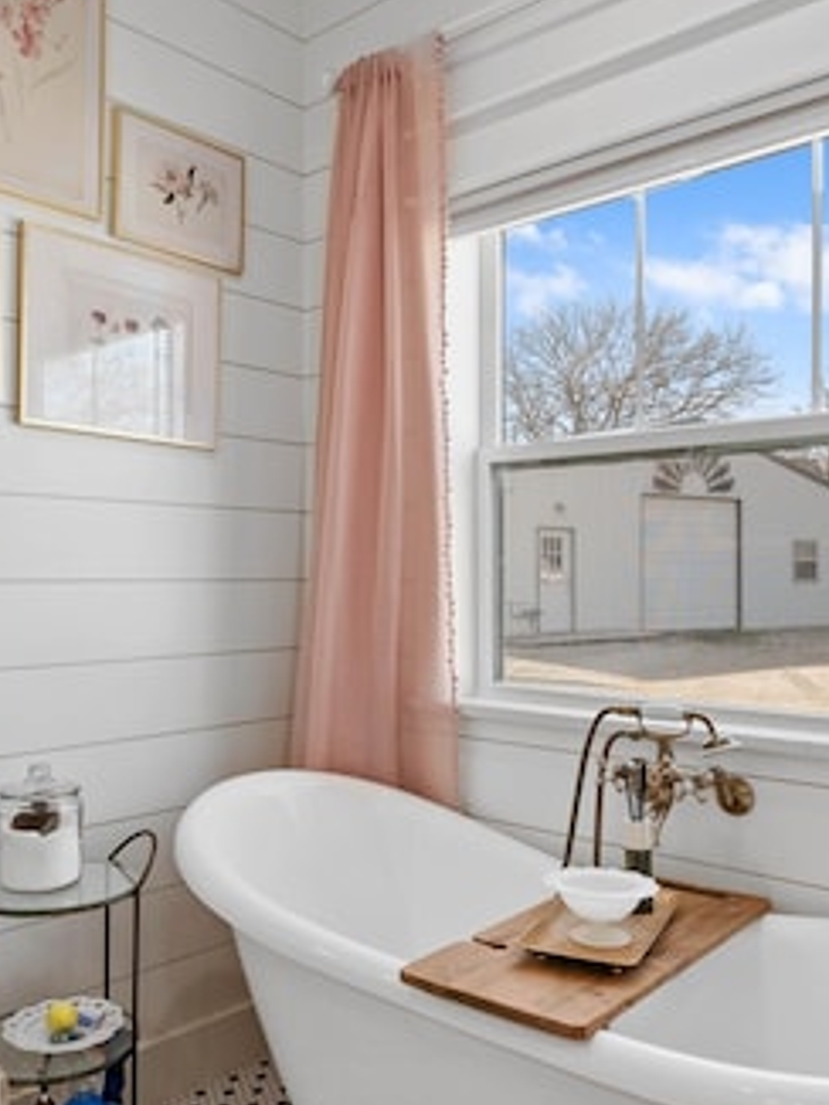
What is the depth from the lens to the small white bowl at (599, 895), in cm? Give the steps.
Edge pixels: (551, 882), (659, 892)
True span across the view ≈ 18.4 cm
Span in the image = √((659 − 551)² + (892 − 882)²) = 108 px
Focal length ≈ 1000 px
Depth = focal length × true span / span in the image = 1000 × 18.4 / 108 = 170.4 cm
